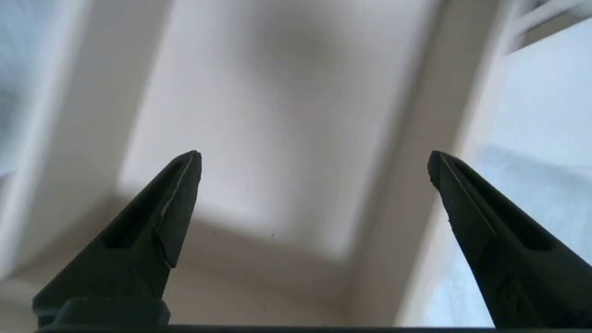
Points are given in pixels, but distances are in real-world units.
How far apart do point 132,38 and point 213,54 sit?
0.099 metres

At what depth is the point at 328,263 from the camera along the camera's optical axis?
41.7 cm

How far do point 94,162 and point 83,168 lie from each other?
0.015 meters

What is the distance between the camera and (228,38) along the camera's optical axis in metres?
0.404

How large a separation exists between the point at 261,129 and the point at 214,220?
14.0 centimetres

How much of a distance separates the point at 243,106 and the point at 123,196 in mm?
206

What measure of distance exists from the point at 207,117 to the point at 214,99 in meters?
0.027

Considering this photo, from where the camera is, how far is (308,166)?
0.413m

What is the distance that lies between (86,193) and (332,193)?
12.00 inches

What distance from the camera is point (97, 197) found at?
14.97 inches

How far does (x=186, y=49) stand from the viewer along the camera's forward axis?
40.2cm

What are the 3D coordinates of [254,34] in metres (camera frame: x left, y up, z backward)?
(0.053, 0.175, -0.405)

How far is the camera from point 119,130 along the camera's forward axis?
378mm

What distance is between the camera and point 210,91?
16.06 inches

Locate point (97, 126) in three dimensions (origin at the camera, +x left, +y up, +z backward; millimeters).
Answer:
(221, 43, -337)

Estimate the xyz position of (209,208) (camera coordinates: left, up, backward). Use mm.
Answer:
(116, -60, -413)

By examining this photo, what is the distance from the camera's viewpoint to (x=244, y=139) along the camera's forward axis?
411 millimetres

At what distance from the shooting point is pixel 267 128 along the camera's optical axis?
412mm
